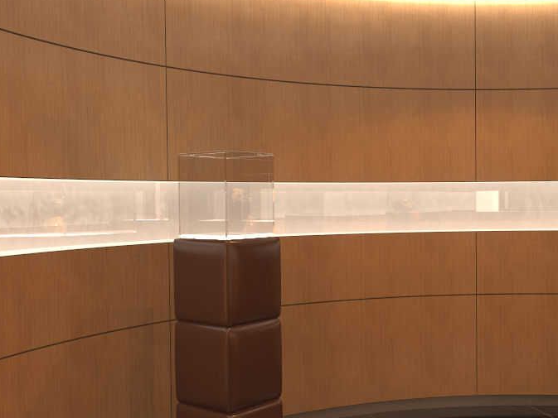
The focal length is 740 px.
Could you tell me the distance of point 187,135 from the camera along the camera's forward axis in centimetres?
499

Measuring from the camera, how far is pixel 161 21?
4832 mm

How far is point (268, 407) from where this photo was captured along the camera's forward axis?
4.32 m

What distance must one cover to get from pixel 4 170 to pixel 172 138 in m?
1.29

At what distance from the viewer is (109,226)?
4518 millimetres

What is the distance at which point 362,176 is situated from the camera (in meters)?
5.73

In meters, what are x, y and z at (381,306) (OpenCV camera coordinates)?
(0.82, 0.78, 5.79)

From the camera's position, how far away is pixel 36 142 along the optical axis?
4.04m

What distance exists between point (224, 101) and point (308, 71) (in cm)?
76

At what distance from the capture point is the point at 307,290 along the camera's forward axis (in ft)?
18.3

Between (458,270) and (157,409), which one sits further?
(458,270)

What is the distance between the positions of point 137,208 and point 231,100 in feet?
3.55

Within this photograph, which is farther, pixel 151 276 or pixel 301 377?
pixel 301 377

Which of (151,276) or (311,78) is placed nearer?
(151,276)

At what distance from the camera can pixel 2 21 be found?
12.6ft

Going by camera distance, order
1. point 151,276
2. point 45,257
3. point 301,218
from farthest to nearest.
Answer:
point 301,218, point 151,276, point 45,257

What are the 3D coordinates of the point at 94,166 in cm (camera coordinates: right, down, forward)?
(-109, -25, 442)

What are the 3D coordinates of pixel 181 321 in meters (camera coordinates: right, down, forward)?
(-0.58, 0.67, 4.38)

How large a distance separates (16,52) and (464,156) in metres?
3.48

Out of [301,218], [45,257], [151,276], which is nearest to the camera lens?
[45,257]

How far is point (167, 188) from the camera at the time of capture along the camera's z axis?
488 centimetres

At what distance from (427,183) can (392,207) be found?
35cm

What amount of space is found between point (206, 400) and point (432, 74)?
318 cm
